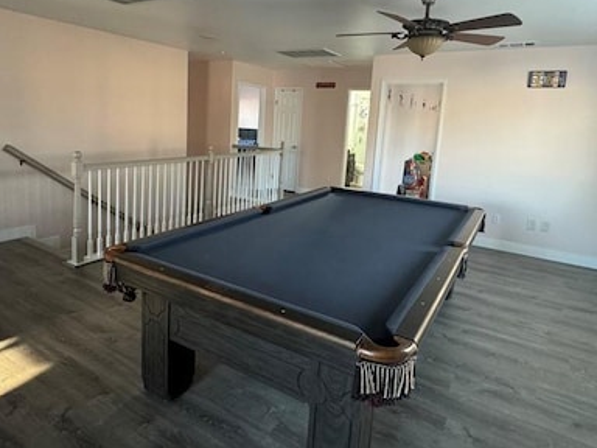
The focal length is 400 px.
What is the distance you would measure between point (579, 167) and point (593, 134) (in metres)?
0.37

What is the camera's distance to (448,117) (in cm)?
512

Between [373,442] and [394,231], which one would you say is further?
[394,231]

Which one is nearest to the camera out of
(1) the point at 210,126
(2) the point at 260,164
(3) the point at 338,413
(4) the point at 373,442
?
(3) the point at 338,413

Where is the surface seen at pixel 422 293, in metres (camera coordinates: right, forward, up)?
(0.51, 1.75, -0.27)

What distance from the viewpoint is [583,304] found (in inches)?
149

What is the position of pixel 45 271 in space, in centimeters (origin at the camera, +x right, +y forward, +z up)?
(-227, 351, -41)

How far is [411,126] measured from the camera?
5800 millimetres

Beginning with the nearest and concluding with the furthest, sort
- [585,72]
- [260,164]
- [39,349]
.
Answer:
1. [39,349]
2. [585,72]
3. [260,164]

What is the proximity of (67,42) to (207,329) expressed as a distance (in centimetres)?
413

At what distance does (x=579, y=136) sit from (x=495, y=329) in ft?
8.97

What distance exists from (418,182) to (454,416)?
12.2 ft

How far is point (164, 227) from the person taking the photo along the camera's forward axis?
184 inches

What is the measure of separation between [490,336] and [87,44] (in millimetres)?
5071

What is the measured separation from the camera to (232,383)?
93.5 inches

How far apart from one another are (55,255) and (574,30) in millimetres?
5388

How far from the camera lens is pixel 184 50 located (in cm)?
566

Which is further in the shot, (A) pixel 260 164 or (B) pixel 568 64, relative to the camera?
(A) pixel 260 164

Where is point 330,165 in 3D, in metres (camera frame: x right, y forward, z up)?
(0.58, 7.61, 1.16)

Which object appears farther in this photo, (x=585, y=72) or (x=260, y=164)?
(x=260, y=164)

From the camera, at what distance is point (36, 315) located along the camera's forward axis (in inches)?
111

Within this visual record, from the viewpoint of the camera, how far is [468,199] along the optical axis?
17.2 feet

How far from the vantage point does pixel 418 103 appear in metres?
5.68
